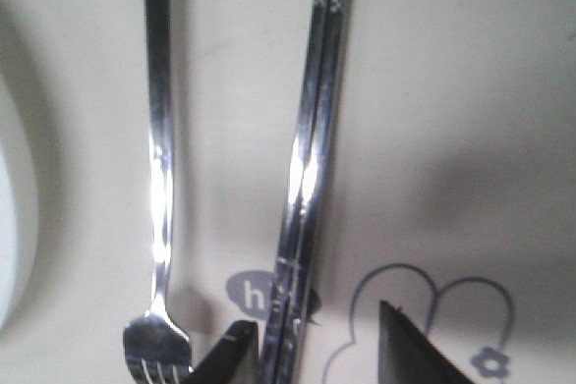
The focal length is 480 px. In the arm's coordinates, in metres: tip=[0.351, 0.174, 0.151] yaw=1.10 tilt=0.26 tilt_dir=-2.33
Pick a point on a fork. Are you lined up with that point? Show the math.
Fork: at (158, 352)
Going straight down, the gripper lands at: (351, 290)
Gap right in the image: about -0.059 m
Gap up in the image: about -0.018 m
Image right, in the arm's axes = (cos(yaw), sin(yaw)) = (cos(1.10), sin(1.10)) = (0.454, 0.891)
Image up, in the arm's axes = (-sin(yaw), cos(yaw)) = (-0.891, 0.454)
Move = gap right * image right + gap up * image up = -0.059 * (0.454, 0.891) + (-0.018) * (-0.891, 0.454) = (-0.011, -0.061) m
Target = tip + move = (0.351, 0.174) + (-0.011, -0.061) = (0.340, 0.113) m
Distance to move = sqrt((-0.011)^2 + (-0.061)^2) = 0.062 m
Lined up (within 0.02 m)? 0.062 >= 0.02, so no
